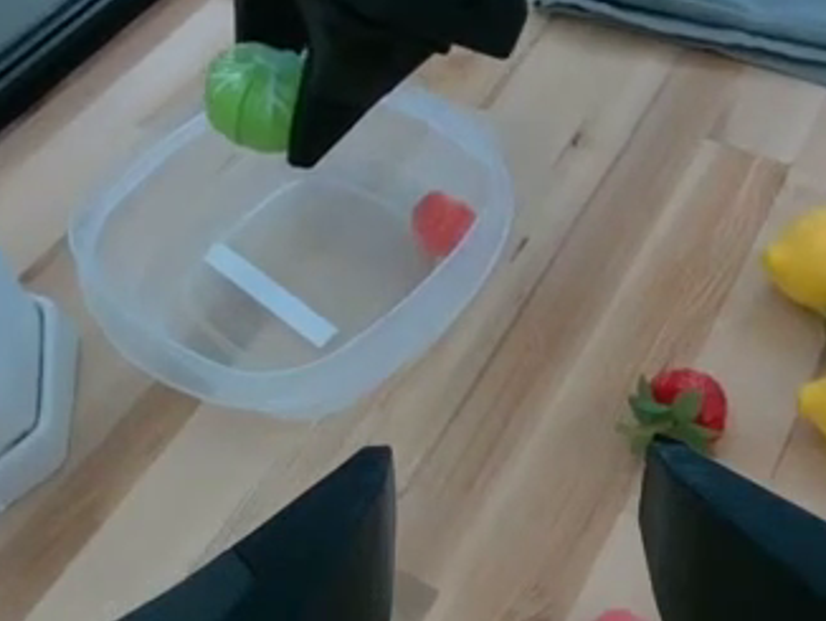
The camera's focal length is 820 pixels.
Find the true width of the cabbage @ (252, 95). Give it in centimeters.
3.8
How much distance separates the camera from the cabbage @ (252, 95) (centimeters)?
32.9
